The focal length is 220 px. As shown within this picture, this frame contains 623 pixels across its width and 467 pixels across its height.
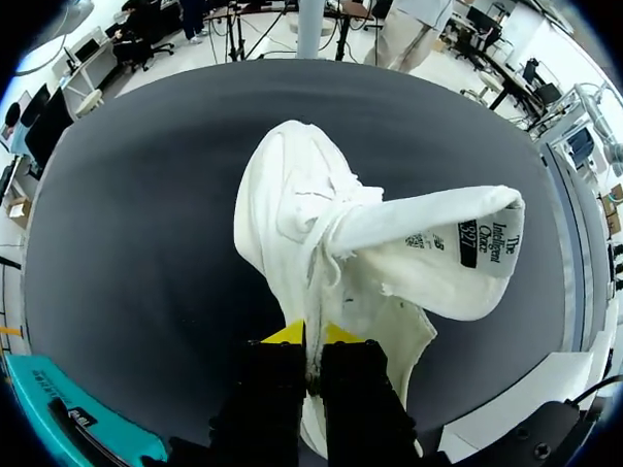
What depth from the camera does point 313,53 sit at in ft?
2.124

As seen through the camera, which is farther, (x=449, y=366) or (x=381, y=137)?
(x=381, y=137)

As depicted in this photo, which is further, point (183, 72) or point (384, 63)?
point (384, 63)

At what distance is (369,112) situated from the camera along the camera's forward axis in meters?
0.306

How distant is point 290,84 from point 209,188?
234mm

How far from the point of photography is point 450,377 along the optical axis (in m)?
0.196

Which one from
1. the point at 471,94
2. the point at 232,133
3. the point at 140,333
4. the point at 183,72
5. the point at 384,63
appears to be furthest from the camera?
the point at 471,94

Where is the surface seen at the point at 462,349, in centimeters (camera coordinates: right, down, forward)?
(20.2, 15.5, 20.8)

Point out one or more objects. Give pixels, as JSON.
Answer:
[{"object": "shoe", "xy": [326, 242]}]

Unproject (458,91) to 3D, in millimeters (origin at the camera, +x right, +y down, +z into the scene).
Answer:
(1690, -1661, 1680)

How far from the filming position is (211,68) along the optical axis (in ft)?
1.089

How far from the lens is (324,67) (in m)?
0.341

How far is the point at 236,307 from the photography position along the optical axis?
21.1 cm

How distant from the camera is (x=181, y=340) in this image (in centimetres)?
19.3

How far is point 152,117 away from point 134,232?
23.6cm

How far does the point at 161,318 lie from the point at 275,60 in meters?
0.492

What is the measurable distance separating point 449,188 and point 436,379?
0.272 m

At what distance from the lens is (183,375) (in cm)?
18.0
